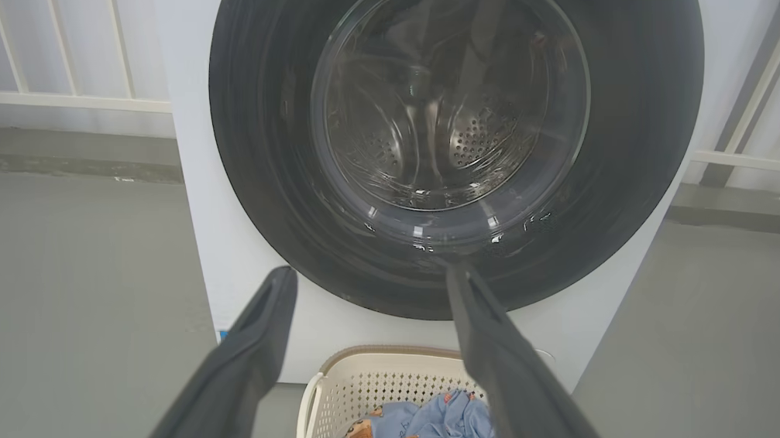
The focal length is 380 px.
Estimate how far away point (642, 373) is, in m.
0.700
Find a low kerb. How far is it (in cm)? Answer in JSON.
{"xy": [26, 156], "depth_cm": 113.4}
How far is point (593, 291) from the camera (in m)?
0.514
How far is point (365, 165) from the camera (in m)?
0.463
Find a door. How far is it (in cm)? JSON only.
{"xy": [259, 128], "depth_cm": 39.2}
